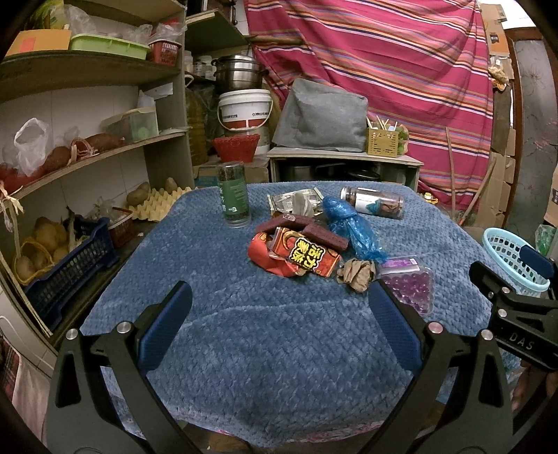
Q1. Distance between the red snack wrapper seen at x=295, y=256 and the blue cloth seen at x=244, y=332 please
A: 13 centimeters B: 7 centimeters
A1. A: 13 centimeters

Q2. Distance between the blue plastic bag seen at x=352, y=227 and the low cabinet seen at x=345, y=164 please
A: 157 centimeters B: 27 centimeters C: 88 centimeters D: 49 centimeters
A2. C: 88 centimeters

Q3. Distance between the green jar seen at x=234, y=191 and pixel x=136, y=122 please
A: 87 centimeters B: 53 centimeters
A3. B: 53 centimeters

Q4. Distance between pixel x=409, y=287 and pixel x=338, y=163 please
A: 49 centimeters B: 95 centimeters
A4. B: 95 centimeters

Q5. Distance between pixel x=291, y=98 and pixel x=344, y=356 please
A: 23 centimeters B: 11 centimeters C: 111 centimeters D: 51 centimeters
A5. C: 111 centimeters

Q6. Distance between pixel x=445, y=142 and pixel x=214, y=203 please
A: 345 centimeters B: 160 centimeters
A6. B: 160 centimeters

